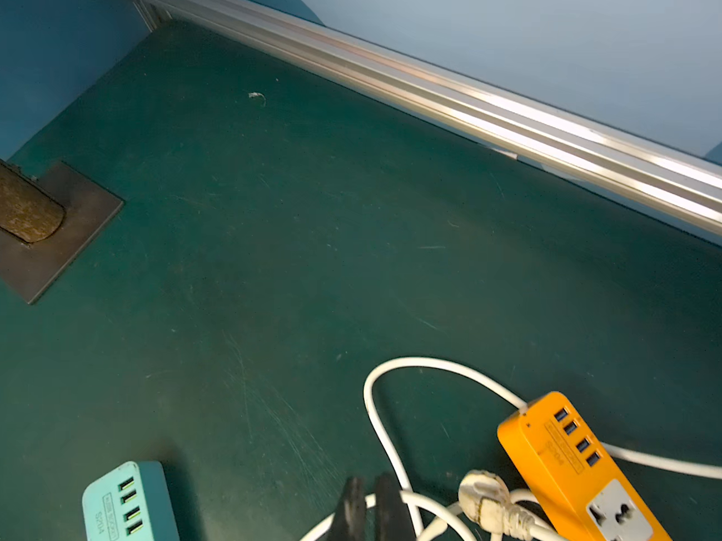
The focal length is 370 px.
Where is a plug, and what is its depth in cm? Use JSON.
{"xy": [483, 500], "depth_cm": 25.2}
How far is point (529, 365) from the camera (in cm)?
32.3
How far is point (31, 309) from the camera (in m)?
0.421
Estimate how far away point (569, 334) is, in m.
0.329
